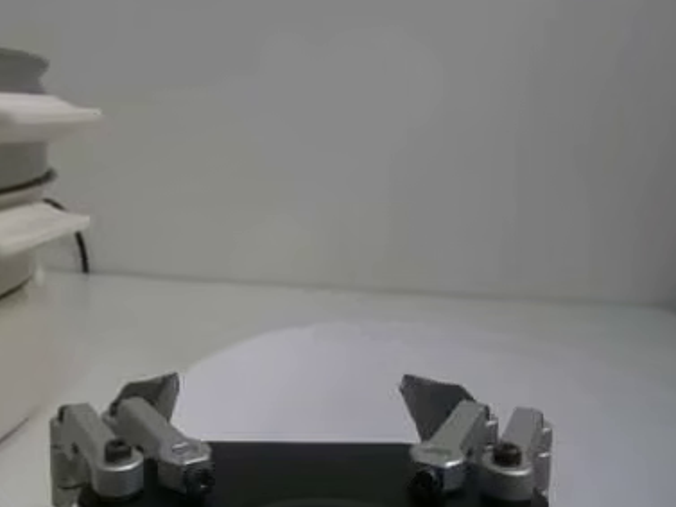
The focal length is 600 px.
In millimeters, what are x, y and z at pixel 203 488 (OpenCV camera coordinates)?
(-32, 56, 140)

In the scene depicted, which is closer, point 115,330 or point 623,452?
point 623,452

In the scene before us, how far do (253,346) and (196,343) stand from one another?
0.096m

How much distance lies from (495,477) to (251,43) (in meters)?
0.544

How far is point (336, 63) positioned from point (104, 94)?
0.828 ft

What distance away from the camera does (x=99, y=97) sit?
2.046 feet

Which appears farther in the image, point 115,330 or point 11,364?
point 115,330

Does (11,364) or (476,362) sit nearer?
(11,364)

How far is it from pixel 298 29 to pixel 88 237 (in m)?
0.333

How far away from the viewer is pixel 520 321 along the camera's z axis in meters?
0.600

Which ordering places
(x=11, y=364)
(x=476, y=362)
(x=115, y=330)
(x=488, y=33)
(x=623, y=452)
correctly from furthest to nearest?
(x=488, y=33) → (x=115, y=330) → (x=476, y=362) → (x=623, y=452) → (x=11, y=364)

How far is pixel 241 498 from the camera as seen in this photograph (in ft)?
0.455

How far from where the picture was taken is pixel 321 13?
59.2 cm

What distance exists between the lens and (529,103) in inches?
24.01

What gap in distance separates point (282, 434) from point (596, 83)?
46.8cm

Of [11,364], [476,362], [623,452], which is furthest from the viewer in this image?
[476,362]

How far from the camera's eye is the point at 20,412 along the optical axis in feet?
1.085

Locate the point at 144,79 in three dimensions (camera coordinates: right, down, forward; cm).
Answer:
(-20.9, -18.7, 61.7)

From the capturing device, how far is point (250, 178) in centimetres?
64.1

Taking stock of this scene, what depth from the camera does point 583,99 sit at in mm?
608

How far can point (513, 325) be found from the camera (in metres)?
0.587

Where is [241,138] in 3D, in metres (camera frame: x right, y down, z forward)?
(-0.105, -0.123, 0.629)

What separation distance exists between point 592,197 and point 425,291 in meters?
0.191
